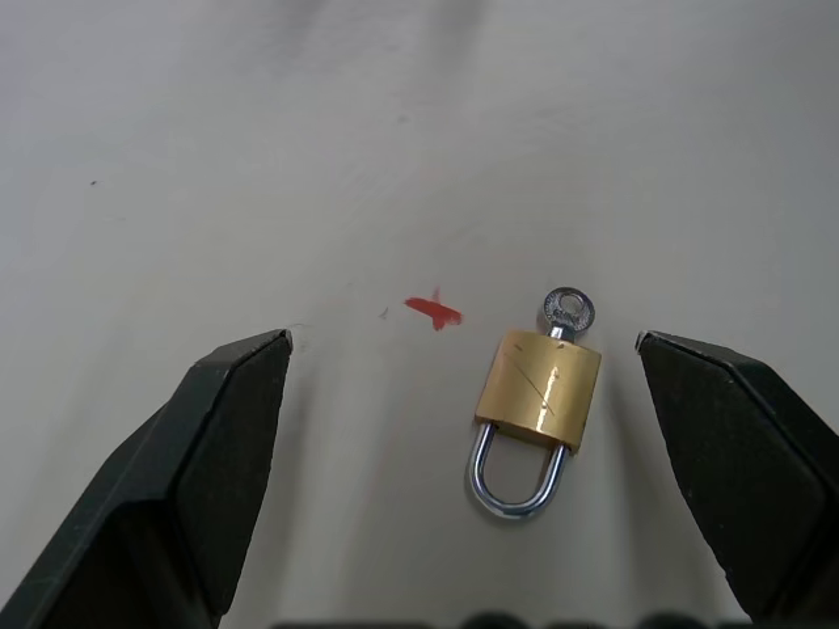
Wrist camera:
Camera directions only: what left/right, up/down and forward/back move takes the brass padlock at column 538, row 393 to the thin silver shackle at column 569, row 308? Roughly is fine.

0.01 m to the right, then 0.02 m up, then 0.01 m forward.

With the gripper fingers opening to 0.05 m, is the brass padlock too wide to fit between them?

No.

